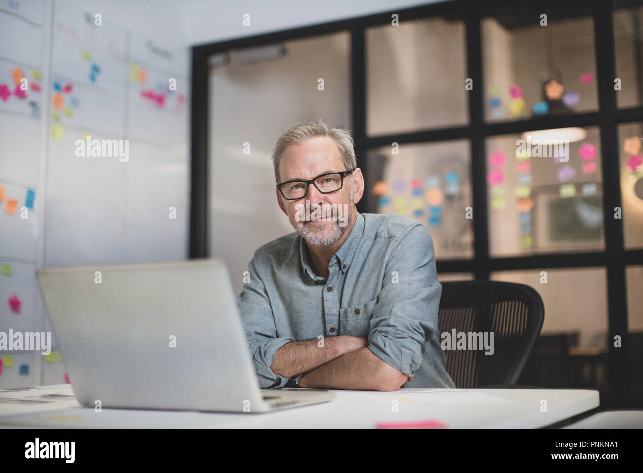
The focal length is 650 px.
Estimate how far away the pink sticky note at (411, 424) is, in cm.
81.6
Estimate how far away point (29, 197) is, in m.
3.137
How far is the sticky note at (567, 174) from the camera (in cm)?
333.6
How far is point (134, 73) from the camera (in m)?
3.791
